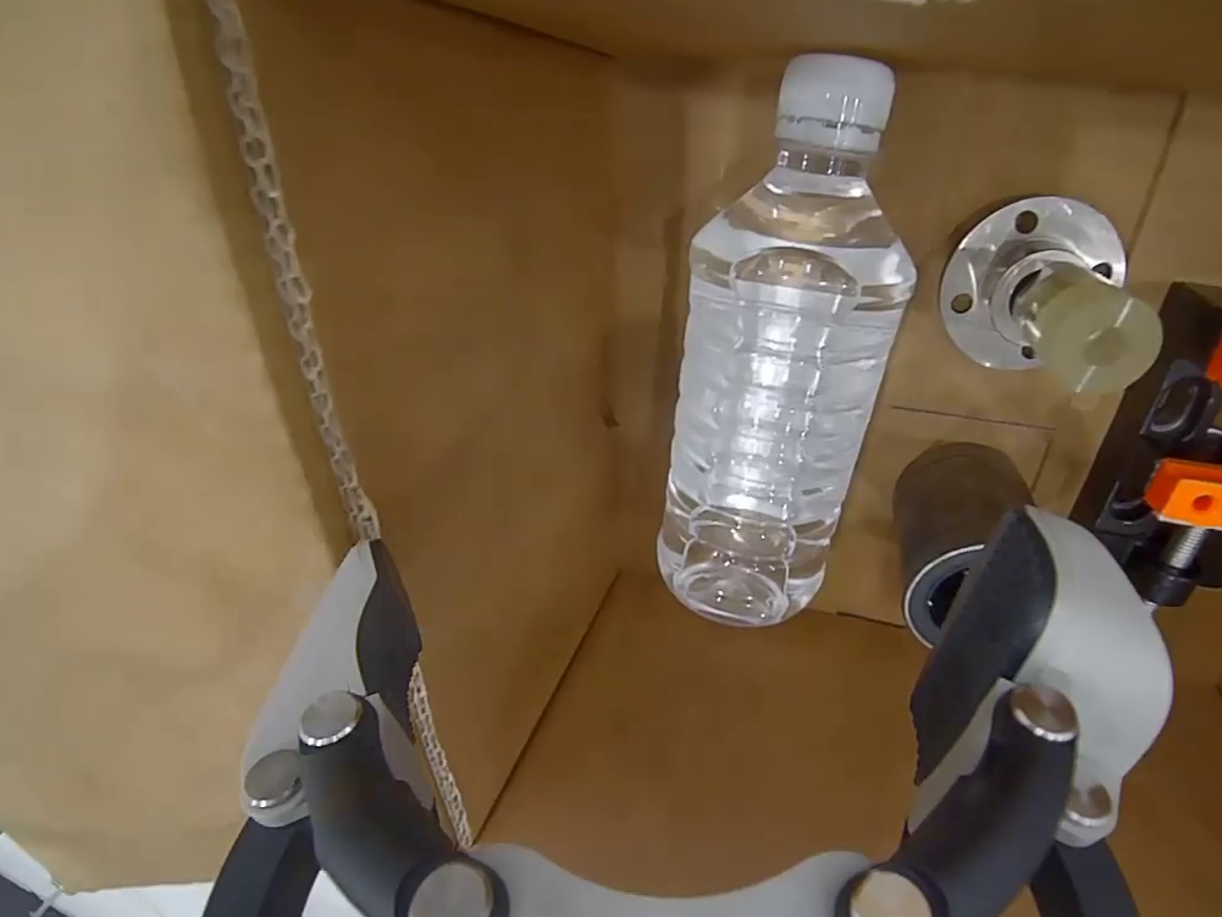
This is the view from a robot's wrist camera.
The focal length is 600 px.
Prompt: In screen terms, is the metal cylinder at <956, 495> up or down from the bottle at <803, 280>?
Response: down

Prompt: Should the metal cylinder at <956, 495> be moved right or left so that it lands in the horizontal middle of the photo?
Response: left

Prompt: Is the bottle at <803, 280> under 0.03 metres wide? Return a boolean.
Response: false

